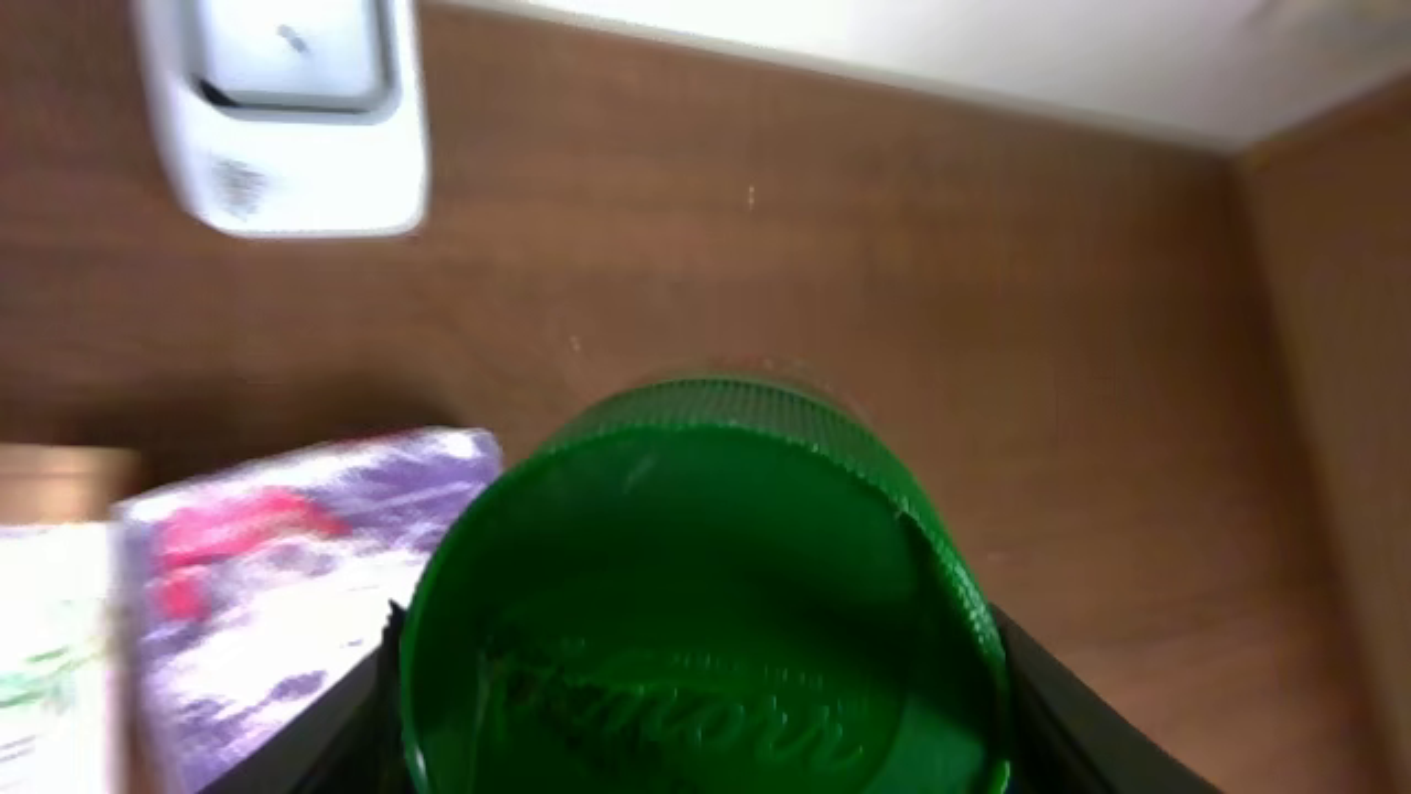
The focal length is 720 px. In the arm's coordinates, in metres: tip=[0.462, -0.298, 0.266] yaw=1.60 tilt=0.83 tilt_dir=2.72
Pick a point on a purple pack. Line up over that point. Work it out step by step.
Purple pack: pixel (281, 543)
Going straight down, the gripper lands at: (701, 651)
Gap right in the image ≈ -0.069 m
Gap up in the image ≈ 0.022 m
Image right, in the arm's axes = (cos(yaw), sin(yaw)) = (cos(1.60), sin(1.60)) = (-0.029, 1.000)
Image up, in the arm's axes = (-sin(yaw), cos(yaw)) = (-1.000, -0.029)
Move = gap right · image right + gap up · image up = -0.069 · (-0.029, 1.000) + 0.022 · (-1.000, -0.029) = (-0.020, -0.070) m
New position = tip + move = (0.462, -0.298) + (-0.020, -0.070) = (0.442, -0.368) m
Distance to move = √((-0.020)² + (-0.070)²) = 0.073 m
Lined up to begin with (within 0.02 m)? 0.073 ≥ 0.02, so no
